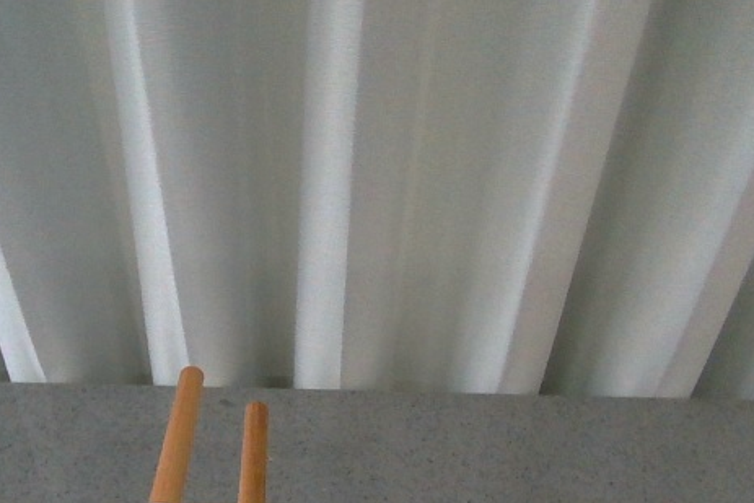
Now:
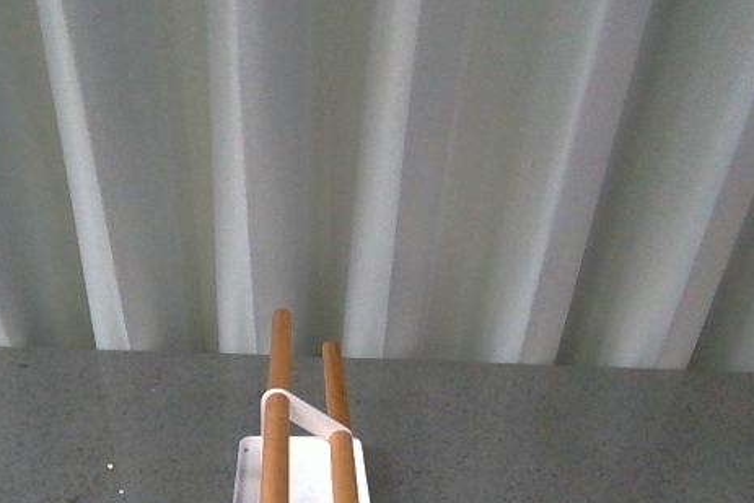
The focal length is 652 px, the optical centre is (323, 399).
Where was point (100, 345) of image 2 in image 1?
[12, 377]
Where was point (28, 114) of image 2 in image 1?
out of view
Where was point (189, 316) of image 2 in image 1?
[117, 340]
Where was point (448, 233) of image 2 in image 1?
[413, 247]
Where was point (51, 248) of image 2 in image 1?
out of view
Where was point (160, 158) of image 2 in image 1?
[63, 161]
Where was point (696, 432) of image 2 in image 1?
[701, 485]
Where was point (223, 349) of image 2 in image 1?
[156, 379]
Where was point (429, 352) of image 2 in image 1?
[394, 380]
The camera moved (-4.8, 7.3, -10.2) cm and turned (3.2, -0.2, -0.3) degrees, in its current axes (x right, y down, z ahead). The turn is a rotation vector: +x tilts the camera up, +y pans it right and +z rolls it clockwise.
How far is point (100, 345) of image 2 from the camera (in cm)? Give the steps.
Same point in image 1: (12, 377)
Lens distortion: small
Corrected for the turn = (12, 377) rotated by (-3.2, 0.2, 0.3) degrees = (15, 412)
Parallax in x = 15 − 100 = -85 px
Pixels from centre = 15 − 323 = -308 px
Depth = (focal length × move right − pixels from centre × move ahead) ÷ parallax = (652 × (-4.8) − (-308) × (-10.2)) ÷ (-85) = (-3129.6 − 3141.6) ÷ (-85) = -6271.2 ÷ (-85) = 73.8 cm
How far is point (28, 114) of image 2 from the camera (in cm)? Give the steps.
Same point in image 1: out of view, so can't triangulate
Depth by eye ≈ 62.9 cm
